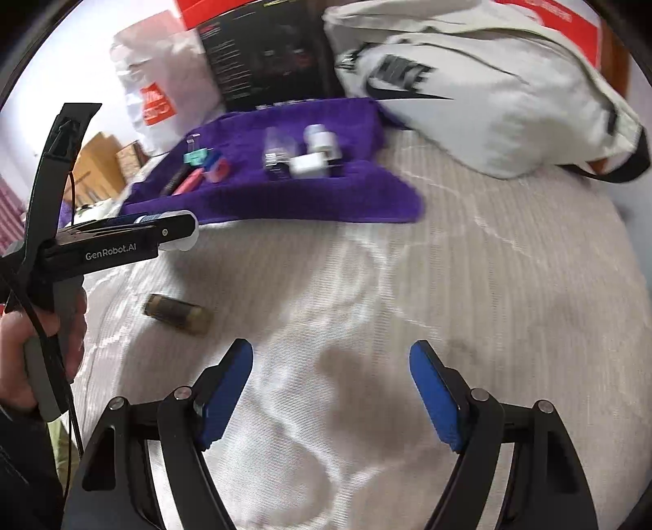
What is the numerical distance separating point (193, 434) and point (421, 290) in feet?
0.51

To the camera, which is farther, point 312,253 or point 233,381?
point 312,253

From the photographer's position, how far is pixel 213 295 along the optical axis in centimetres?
19.2

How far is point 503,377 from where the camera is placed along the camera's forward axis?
0.12m

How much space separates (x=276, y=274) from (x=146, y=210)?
0.21m

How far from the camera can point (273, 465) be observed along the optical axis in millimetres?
118

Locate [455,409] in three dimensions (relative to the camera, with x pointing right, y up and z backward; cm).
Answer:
(4.0, -4.2, -6.5)

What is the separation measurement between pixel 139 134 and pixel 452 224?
25.31 inches

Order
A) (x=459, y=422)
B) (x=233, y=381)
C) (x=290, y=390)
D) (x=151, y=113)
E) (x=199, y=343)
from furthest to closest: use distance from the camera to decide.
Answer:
(x=151, y=113), (x=199, y=343), (x=290, y=390), (x=233, y=381), (x=459, y=422)

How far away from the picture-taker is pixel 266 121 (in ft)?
1.07

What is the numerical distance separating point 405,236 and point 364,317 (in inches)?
2.95

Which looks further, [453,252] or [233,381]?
[453,252]

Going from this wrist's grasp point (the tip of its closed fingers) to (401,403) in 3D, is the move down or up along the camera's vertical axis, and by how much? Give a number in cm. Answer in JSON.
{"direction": "down", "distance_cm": 3.7}

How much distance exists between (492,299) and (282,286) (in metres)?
0.16

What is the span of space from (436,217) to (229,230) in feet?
0.64

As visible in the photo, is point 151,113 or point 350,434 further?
point 151,113

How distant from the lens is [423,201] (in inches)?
8.23

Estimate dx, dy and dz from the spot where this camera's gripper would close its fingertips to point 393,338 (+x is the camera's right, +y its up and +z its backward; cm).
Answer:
(3.8, -0.2, -2.2)

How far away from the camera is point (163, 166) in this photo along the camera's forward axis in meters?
0.31

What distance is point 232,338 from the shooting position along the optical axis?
16.8cm

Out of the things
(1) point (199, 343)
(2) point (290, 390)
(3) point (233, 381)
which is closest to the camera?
(3) point (233, 381)

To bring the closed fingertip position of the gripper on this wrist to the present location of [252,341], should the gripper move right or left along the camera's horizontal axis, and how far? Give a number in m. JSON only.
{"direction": "left", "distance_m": 0.056}

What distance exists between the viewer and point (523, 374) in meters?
0.12

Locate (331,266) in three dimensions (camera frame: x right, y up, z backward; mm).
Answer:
(0, 9, -188)

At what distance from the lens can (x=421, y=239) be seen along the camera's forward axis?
187mm

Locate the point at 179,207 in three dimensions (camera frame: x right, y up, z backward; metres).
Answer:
(-0.165, 0.076, -0.230)

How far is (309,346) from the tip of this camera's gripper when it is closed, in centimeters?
3.3
